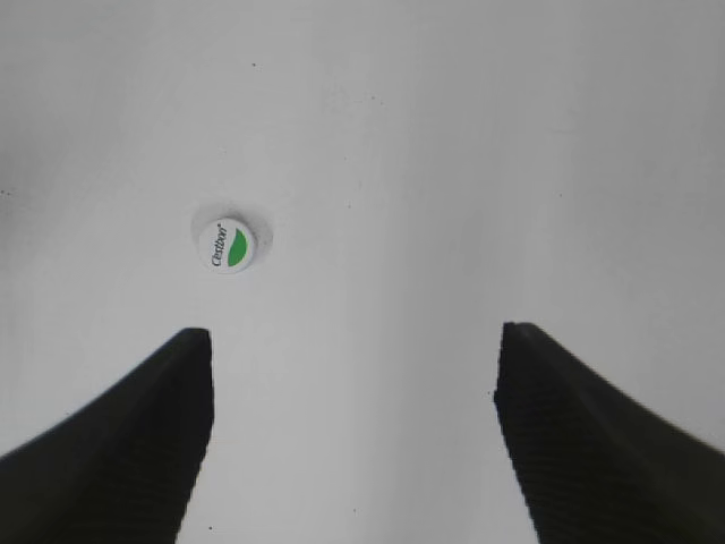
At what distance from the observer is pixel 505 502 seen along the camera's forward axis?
1.068ft

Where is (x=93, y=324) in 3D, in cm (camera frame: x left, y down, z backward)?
(15.0, 4.0, -30.9)

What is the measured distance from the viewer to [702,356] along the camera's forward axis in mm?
327

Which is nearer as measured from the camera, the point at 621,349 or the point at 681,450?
the point at 681,450

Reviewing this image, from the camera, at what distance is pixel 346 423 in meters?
0.319

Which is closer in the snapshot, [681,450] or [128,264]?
[681,450]

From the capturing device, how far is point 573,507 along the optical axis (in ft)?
0.283

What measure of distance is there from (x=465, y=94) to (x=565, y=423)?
25.3 centimetres

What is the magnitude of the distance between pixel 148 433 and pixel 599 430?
6.7cm

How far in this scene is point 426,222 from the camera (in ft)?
1.037

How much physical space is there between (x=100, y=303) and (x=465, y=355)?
20.6 cm

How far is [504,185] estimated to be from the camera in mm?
317

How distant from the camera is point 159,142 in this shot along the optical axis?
0.306 meters

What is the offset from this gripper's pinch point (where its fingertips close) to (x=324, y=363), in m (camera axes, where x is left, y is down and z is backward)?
(0.022, 0.038, -0.196)

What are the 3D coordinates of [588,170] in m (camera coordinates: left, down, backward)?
(-0.127, -0.046, -0.319)

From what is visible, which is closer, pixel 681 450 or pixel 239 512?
pixel 681 450

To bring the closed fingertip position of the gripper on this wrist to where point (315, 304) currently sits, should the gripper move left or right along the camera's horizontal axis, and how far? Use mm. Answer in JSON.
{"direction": "left", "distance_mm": 27}

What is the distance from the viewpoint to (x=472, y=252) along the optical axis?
0.318m

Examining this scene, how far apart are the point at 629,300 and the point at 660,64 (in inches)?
5.34

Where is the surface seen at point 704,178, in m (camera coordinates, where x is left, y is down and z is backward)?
(-0.195, -0.042, -0.322)

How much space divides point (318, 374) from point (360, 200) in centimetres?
10.2

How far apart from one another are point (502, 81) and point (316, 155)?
0.112 meters

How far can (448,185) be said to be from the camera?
0.315 metres

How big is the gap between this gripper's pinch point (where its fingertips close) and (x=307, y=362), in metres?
0.202

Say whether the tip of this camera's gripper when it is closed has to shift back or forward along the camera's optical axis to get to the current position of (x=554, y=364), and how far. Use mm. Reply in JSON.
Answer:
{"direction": "back", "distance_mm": 24}
